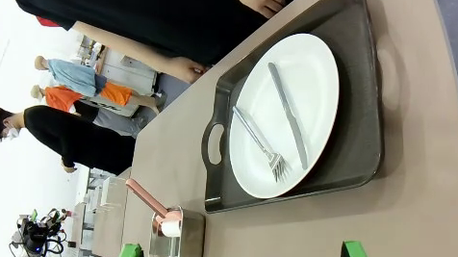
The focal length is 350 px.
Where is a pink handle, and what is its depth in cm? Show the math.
Position in the image: (132, 184)
Endpoints: (127, 180), (165, 214)
Apparent size = √((165 − 127)² + (214 − 180)²) = 51 px
Real size ≈ 10.6 cm
Depth = focal length × real size ÷ apparent size = 350 × 10.6 ÷ 51 = 72.7 cm
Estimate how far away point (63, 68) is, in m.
3.358
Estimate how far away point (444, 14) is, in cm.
126.1
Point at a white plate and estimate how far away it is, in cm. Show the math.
Position in the image: (305, 64)
Endpoints: (257, 196), (311, 34)
Apparent size = √((311 − 257)² + (196 − 34)²) = 171 px
Real size ≈ 25.5 cm
Depth = focal length × real size ÷ apparent size = 350 × 25.5 ÷ 171 = 52.2 cm
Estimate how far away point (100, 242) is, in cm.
253.1
